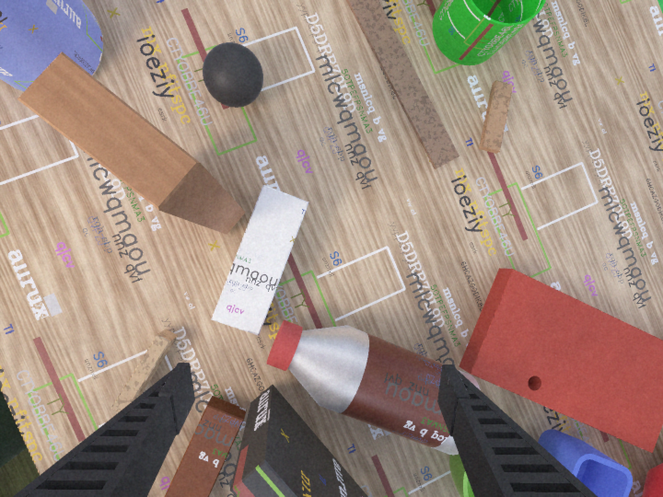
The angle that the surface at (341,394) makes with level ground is 21 degrees.
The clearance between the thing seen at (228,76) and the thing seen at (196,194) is 4.6 cm.
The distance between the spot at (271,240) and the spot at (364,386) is 10.8 cm.
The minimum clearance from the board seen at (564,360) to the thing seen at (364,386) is 0.5 cm.
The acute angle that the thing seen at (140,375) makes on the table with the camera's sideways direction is 59 degrees.
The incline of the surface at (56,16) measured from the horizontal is 90 degrees.
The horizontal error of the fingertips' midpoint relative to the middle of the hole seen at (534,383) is 17.5 cm.
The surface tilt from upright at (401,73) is 90 degrees.
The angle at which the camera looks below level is 83 degrees.
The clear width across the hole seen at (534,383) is 1.1 cm.
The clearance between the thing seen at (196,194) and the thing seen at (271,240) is 0.8 cm.
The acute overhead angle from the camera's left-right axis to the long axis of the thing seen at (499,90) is 77 degrees.
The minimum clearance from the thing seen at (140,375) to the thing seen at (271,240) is 3.1 cm.
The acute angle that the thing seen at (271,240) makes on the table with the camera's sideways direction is 70 degrees.
